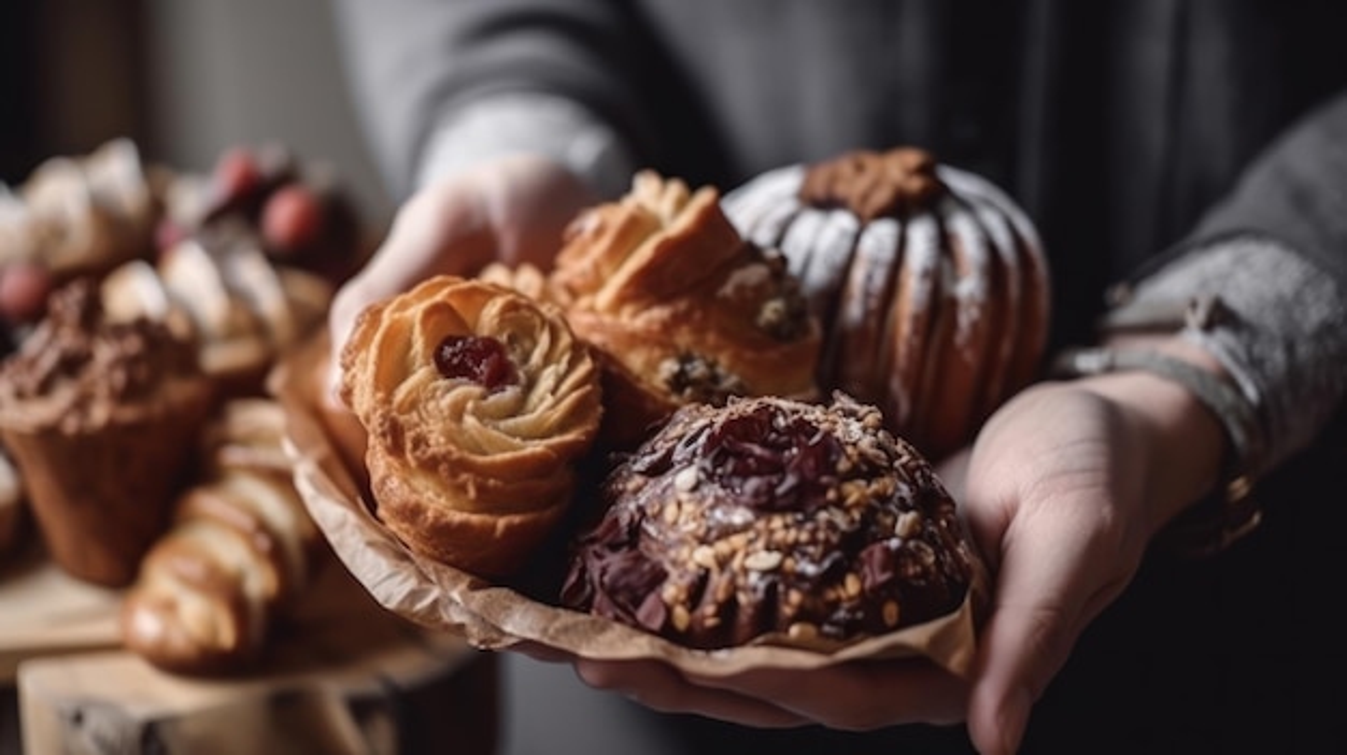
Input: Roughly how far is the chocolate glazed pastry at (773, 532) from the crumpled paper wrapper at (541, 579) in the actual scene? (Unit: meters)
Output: The distance is about 0.082 m.
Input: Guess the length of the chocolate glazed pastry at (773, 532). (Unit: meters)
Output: 0.106 m end to end.
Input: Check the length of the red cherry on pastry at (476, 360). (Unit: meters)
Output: Maybe 0.024 m.
